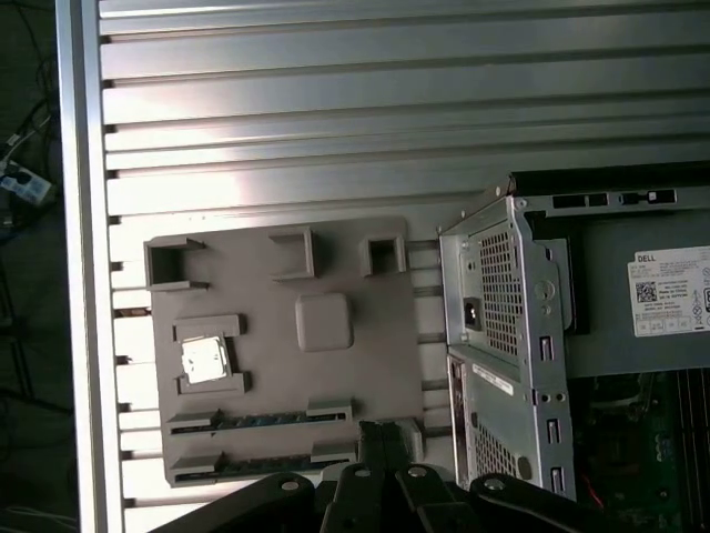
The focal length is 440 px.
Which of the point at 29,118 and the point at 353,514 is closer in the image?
the point at 353,514

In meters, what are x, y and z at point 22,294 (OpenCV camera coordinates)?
(-0.923, 0.062, 1.204)

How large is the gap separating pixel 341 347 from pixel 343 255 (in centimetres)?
15.0

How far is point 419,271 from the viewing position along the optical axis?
0.378 metres

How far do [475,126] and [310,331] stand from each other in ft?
0.843

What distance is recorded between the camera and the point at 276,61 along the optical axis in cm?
38.2

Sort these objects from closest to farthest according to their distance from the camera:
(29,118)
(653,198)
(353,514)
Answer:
(353,514), (653,198), (29,118)

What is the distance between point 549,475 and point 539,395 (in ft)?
0.121

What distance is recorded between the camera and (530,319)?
0.202m

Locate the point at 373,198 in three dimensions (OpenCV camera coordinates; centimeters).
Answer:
(1.6, -6.4, 37.9)

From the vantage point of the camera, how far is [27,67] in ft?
4.007

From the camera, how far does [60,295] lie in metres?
1.208

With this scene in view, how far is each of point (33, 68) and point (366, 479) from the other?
156.8 cm

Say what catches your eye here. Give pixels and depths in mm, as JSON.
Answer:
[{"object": "cpu", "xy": [205, 358], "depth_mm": 352}, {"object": "grey holder tray", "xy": [377, 334], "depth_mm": 368}]

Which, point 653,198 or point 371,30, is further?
point 371,30

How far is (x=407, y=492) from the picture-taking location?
0.101m

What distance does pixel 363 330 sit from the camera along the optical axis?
1.207 ft

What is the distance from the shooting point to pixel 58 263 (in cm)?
121.0
